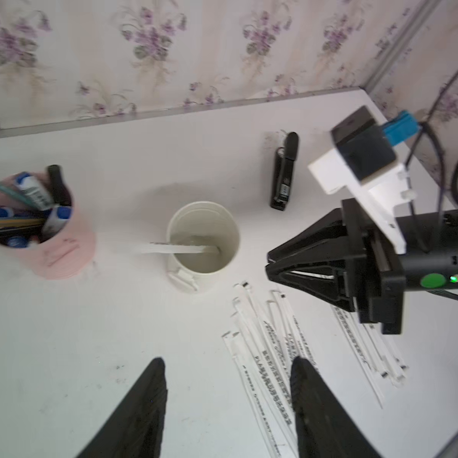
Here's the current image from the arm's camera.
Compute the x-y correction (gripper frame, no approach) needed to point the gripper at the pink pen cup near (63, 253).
205mm left, then 80mm down

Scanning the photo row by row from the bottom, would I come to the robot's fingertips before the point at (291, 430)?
nope

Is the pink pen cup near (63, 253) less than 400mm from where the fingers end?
yep

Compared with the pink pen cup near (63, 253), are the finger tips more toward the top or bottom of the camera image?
bottom

